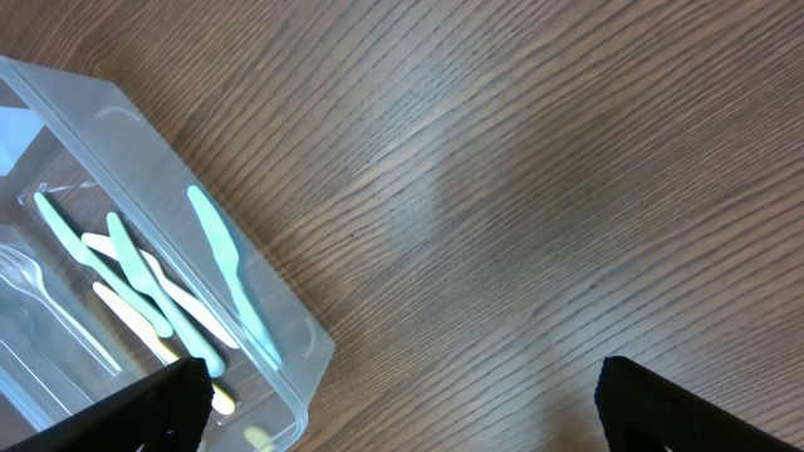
How far is the fingertip position from the pale plastic utensil @ [98, 242]? (Unit: centimeters) 38.3 cm.
How much reach is still needed along the approach axis to get level with the pale blue knife @ [224, 250]? (Unit: centimeters) 22.6 cm.
Which way should the end effector shift to line up with the pale blue knife @ [224, 250], left or right? Left.
